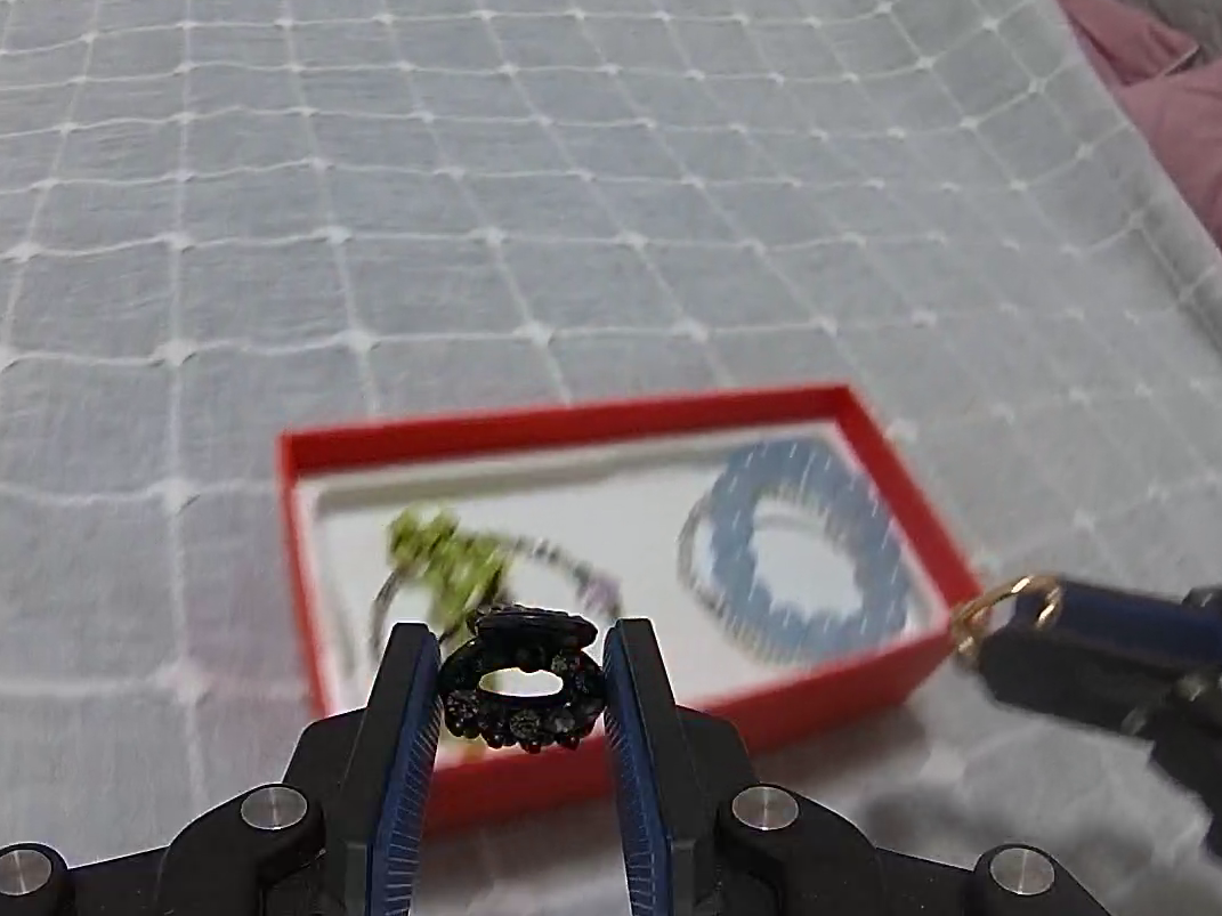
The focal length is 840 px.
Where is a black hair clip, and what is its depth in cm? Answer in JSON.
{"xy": [539, 640], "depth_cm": 12.1}
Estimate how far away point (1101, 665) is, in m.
0.134
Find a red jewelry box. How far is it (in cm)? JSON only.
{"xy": [494, 785], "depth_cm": 17.1}
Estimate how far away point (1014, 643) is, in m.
0.149
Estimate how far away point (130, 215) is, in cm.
35.3
